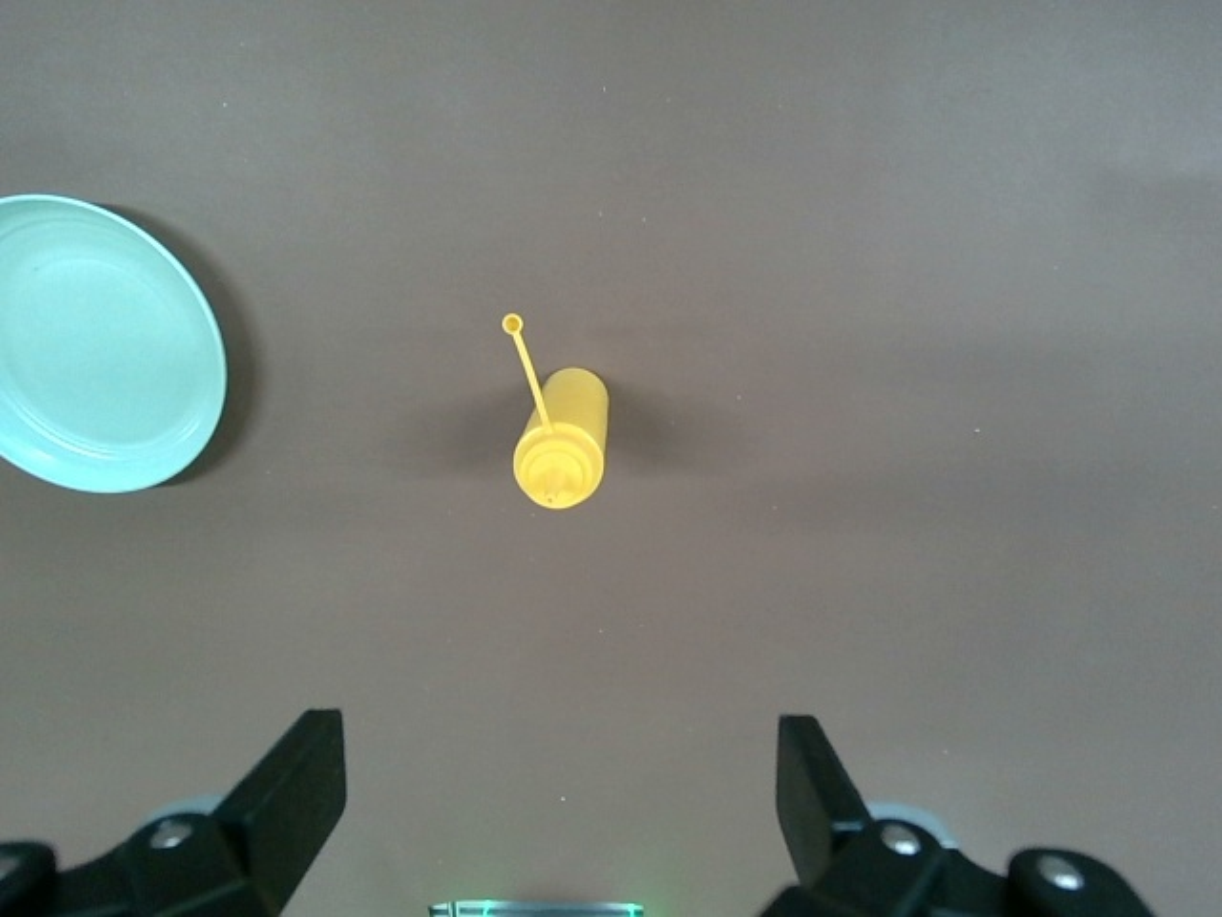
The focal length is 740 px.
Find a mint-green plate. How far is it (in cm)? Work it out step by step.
Position in the image: (111, 352)
Edges: (112, 214), (112, 491)
Apparent size = 491 − 214 = 277 px
Real size ≈ 19.1 cm
Depth = focal length × real size ÷ apparent size = 740 × 19.1 ÷ 277 = 51.0 cm
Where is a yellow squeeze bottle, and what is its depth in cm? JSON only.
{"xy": [558, 457], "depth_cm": 37.2}
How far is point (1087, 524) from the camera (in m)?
0.54
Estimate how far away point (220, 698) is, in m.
0.60
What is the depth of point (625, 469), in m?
0.53
